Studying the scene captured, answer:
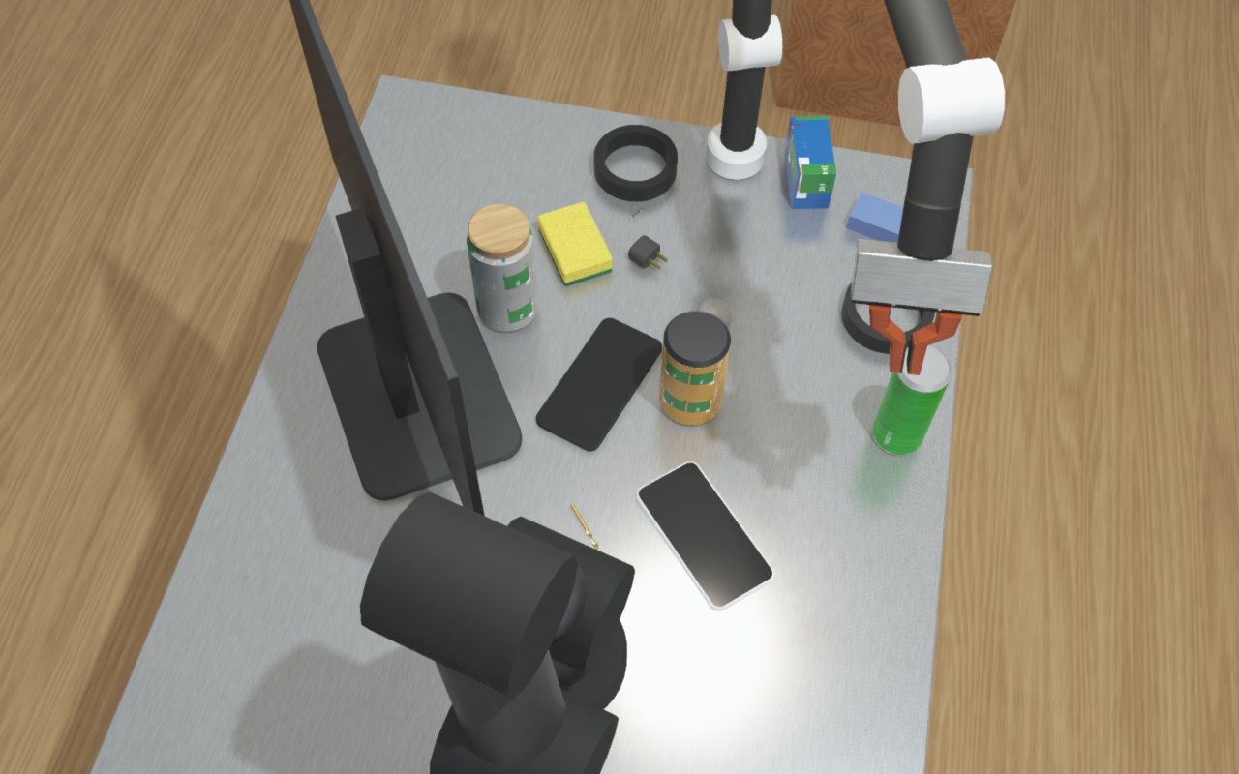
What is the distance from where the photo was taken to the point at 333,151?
4.307 feet

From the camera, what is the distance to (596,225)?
1.463 metres

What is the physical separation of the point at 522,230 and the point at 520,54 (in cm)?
173.6

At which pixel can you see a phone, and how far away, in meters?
(599, 384), 1.342 meters

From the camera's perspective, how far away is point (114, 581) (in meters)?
2.226

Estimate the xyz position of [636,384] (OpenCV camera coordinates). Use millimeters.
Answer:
(18, -3, 1343)

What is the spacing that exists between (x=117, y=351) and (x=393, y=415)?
1376mm

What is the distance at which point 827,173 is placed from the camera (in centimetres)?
142.6

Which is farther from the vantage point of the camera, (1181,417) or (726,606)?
(1181,417)

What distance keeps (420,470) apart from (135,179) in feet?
5.640

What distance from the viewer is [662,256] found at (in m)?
1.422

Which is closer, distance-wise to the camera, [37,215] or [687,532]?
[687,532]

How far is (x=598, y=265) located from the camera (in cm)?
140.8

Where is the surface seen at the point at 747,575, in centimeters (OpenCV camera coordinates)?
(12.4, 18.2, 123.2)

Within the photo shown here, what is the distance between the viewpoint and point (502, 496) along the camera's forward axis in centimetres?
128.2

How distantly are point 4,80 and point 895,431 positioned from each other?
239.3cm

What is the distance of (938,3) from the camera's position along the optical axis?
89.9cm

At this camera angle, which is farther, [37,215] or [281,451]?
[37,215]
